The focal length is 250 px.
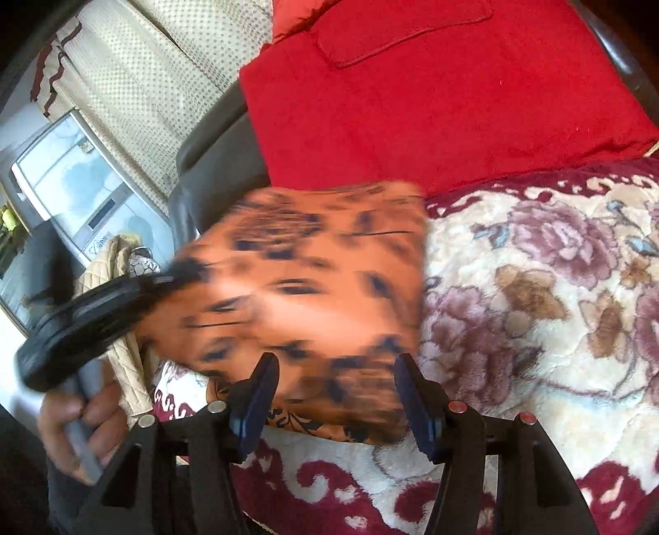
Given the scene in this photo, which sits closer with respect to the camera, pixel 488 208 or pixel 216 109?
pixel 488 208

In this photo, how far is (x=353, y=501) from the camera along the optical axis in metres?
0.15

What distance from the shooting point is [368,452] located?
0.18 m

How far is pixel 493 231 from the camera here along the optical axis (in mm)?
228

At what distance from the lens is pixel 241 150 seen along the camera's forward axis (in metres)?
0.65

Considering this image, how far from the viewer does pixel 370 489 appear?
0.15m

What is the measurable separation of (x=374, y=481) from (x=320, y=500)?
5.5 centimetres

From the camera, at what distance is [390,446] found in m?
0.17

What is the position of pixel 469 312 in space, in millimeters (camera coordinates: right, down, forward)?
(117, 21, 196)

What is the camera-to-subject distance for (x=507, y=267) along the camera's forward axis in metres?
0.20

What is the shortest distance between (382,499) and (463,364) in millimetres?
127

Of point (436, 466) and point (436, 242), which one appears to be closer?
point (436, 466)

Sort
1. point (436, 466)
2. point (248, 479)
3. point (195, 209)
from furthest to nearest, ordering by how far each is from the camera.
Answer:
point (195, 209) > point (248, 479) > point (436, 466)

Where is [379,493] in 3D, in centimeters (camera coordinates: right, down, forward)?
(3.6, 16.0, 14.8)

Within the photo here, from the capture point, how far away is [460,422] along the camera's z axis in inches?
2.52

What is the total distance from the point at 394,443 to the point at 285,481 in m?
0.12

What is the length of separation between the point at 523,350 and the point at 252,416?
18.5 centimetres
